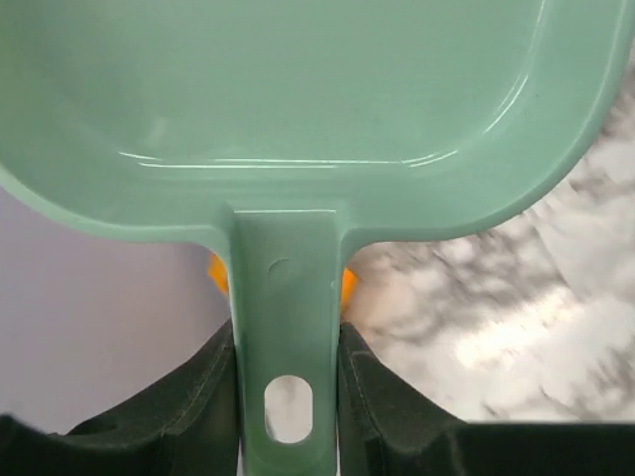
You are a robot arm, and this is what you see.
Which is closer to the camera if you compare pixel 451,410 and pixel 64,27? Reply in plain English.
Pixel 64,27 is in front.
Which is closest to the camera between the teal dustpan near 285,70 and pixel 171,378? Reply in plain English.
Pixel 171,378 is closest.
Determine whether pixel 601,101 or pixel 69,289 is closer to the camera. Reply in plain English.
Pixel 601,101 is the nearer one.
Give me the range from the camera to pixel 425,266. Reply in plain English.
Roughly 498 mm from the viewpoint.
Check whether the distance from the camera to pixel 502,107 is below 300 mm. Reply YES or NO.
YES
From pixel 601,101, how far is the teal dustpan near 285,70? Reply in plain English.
67 mm or so.
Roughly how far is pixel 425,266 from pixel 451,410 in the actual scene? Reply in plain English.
The distance is about 140 mm.
